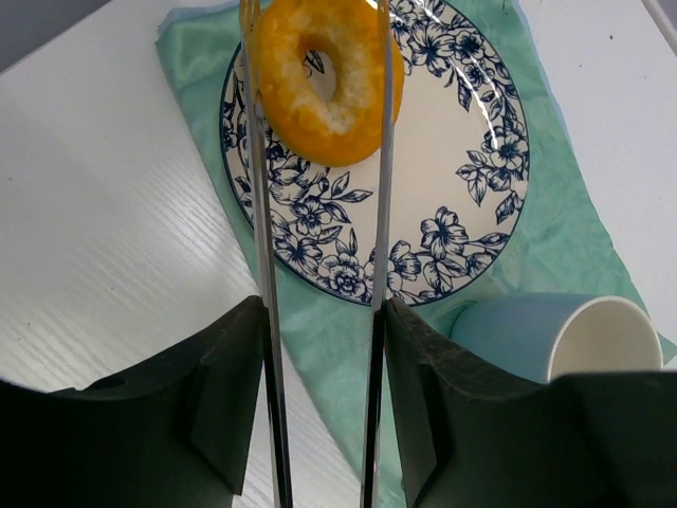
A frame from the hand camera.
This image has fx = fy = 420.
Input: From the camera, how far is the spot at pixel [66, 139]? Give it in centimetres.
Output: Roughly 22.8 centimetres from the viewpoint.
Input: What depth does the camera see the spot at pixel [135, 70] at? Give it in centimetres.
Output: Roughly 24.1 centimetres from the viewpoint.
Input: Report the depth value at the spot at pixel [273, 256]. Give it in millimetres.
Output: The spot at pixel [273, 256] sits about 249 millimetres away.
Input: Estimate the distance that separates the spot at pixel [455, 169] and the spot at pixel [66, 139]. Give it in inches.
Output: Just about 9.6 inches.
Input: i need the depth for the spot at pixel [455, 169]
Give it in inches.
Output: Roughly 11.7 inches.
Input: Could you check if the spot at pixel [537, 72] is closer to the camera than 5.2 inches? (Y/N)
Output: N
